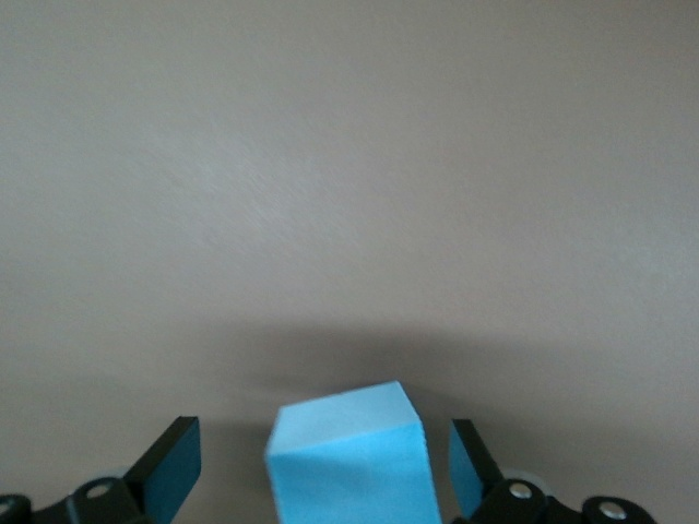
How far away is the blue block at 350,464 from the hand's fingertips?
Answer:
0.8 in
